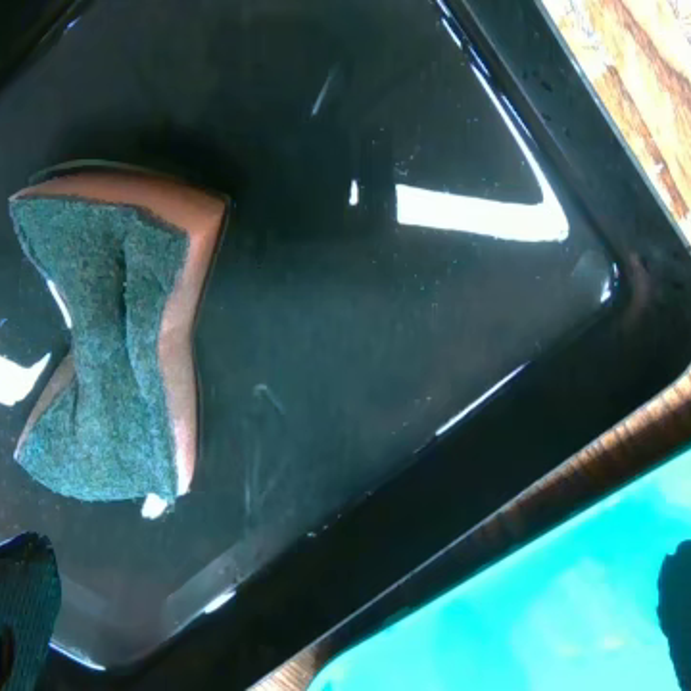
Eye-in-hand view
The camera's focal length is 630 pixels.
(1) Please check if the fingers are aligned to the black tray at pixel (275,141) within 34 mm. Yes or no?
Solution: No.
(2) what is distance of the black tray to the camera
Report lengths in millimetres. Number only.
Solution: 175
